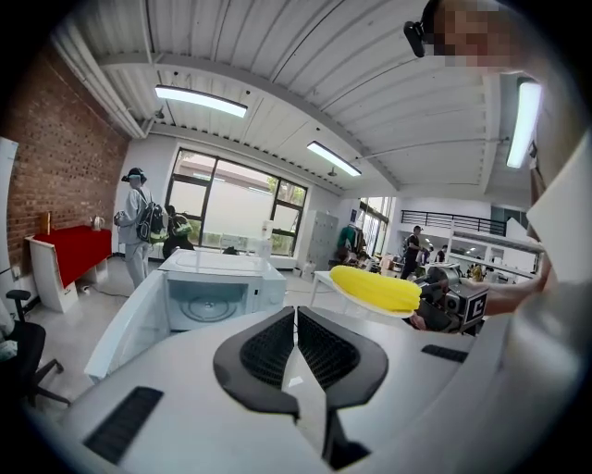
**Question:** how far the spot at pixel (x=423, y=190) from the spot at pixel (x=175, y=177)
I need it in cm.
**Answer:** roughly 554.8 cm

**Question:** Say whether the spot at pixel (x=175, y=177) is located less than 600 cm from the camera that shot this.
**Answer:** Yep

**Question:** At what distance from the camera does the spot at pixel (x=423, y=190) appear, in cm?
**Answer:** Maybe 240.9 cm.

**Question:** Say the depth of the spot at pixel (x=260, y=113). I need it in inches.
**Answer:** Around 66.6 in.

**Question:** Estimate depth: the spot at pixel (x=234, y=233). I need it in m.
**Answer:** The camera is 3.357 m from the spot at pixel (x=234, y=233).

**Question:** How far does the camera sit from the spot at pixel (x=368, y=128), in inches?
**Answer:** It's about 61.5 in away.

